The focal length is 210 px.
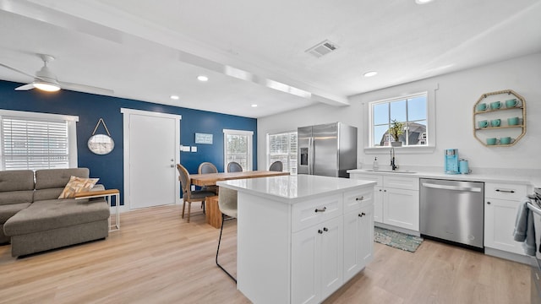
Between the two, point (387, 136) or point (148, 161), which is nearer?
point (387, 136)

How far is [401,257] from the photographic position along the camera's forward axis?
7.88ft

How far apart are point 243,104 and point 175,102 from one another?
5.01ft

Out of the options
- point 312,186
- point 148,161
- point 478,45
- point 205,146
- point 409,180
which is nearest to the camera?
point 312,186

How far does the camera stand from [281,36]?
216 centimetres

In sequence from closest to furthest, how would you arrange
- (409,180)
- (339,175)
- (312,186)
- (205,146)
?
(312,186) → (409,180) → (339,175) → (205,146)

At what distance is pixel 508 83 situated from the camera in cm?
264

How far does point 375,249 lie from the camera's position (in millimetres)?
2609

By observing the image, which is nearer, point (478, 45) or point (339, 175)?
point (478, 45)

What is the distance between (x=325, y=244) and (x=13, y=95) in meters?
5.22

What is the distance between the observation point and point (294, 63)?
279 cm

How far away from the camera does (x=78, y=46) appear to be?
2309 mm

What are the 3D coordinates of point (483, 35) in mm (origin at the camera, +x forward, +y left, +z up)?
(2113, -2152, 1180)

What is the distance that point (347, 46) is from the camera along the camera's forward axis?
7.67 feet

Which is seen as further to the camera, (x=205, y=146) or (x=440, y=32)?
(x=205, y=146)

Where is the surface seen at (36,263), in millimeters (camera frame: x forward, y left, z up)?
(2283, 2546, -1220)

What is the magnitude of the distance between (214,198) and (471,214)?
3.57 metres

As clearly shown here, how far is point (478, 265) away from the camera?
7.30 feet

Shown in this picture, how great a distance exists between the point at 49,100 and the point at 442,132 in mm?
6538

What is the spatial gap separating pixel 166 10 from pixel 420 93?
12.0 ft

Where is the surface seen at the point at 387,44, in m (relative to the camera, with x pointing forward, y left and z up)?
(2.30, -1.28, 1.18)

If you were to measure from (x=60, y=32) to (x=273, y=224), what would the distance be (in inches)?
107

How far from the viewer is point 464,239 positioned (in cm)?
258
